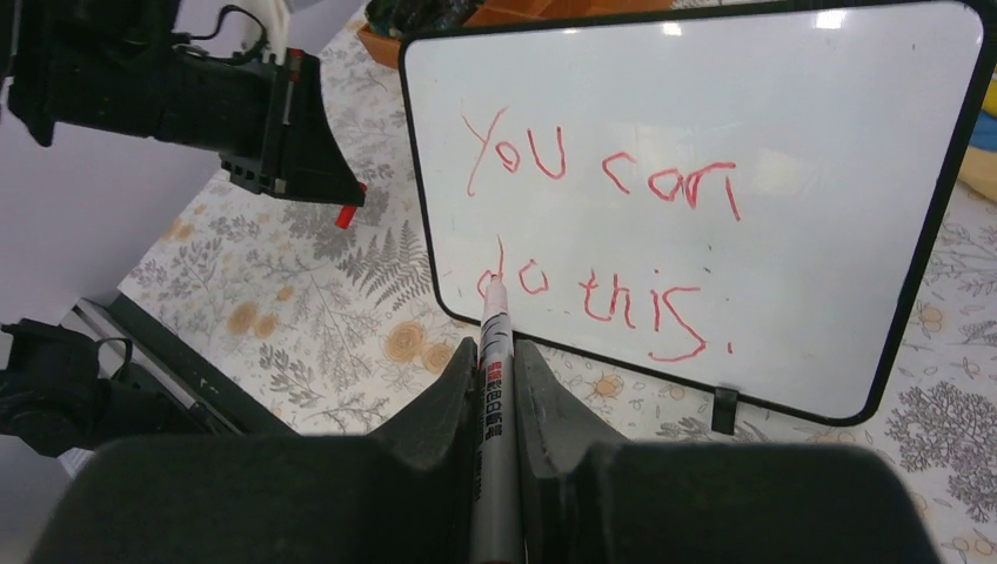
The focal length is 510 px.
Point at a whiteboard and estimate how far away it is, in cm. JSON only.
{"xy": [676, 167], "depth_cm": 26.4}
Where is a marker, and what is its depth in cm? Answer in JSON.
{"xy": [496, 528], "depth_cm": 8.0}
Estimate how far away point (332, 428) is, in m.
0.43
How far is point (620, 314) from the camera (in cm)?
32.3
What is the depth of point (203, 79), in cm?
30.2
